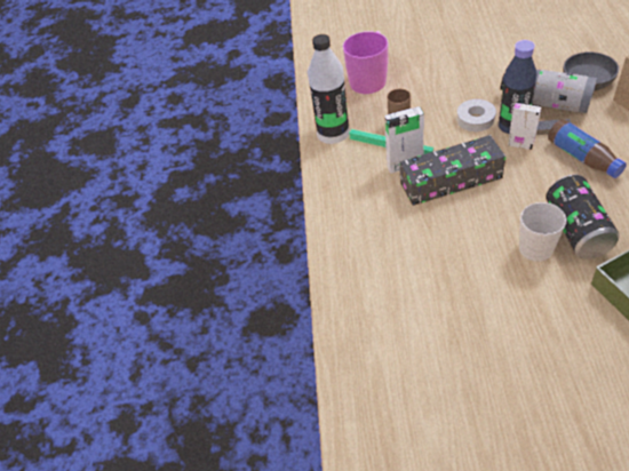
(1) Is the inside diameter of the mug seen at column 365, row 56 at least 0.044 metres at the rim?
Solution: yes
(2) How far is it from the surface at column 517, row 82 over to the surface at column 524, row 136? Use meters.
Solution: roughly 0.093 metres
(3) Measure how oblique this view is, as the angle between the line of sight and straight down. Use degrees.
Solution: roughly 41 deg
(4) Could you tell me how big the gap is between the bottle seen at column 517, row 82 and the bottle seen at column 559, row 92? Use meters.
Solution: roughly 0.020 metres
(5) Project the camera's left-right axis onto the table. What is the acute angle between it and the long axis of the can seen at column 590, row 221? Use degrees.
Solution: roughly 81 deg
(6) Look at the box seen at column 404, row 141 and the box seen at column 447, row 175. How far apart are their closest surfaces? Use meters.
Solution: roughly 0.027 metres
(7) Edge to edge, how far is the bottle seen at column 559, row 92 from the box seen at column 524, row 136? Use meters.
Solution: roughly 0.088 metres
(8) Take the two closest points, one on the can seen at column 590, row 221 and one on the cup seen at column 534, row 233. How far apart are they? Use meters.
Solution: roughly 0.010 metres
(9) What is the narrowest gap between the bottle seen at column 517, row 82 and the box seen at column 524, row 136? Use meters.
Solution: roughly 0.017 metres
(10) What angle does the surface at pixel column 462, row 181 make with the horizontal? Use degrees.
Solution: roughly 90 deg
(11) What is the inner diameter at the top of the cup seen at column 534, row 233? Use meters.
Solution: roughly 0.061 metres
